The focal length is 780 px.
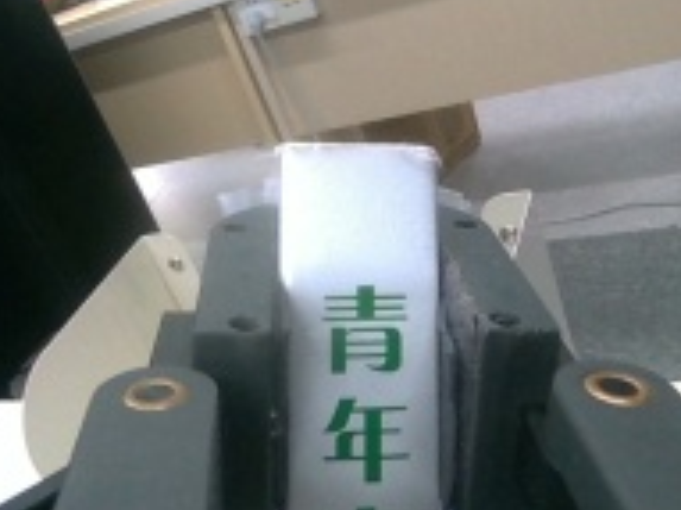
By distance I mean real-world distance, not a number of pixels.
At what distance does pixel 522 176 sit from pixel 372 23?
626 mm

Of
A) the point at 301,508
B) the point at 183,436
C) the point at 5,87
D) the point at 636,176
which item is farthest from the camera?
the point at 636,176

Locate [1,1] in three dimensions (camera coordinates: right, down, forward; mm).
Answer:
(-613, -458, 1332)

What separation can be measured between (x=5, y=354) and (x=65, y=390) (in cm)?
142.9

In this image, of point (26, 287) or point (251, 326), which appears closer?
point (251, 326)

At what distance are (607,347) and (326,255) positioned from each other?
1.425m

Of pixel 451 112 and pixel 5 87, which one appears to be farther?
pixel 451 112

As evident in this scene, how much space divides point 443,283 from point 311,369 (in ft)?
0.060

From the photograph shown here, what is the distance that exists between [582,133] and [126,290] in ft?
5.919

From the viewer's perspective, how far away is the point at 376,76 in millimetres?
1632

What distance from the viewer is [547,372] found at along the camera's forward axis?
0.261 feet

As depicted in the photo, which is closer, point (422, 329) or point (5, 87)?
point (422, 329)

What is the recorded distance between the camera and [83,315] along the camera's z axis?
15.20 inches

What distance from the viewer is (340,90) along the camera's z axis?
1675mm

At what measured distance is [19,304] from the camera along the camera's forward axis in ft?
5.473

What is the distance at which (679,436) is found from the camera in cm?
6.7

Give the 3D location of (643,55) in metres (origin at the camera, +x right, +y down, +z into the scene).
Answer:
(0.564, -0.376, 1.484)

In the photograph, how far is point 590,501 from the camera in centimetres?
6.5

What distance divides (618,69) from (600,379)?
1.565m

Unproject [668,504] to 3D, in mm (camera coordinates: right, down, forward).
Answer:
(24, 18, 60)

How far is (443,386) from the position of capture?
89 millimetres

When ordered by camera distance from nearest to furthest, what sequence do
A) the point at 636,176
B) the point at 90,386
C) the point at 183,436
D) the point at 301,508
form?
the point at 183,436 → the point at 301,508 → the point at 90,386 → the point at 636,176

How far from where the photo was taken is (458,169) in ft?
6.865
